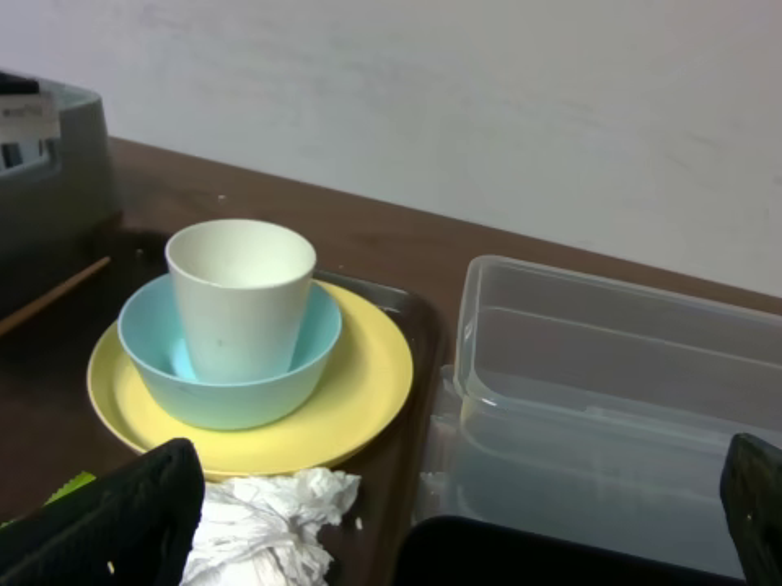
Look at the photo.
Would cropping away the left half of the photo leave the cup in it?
no
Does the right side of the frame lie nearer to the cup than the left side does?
no
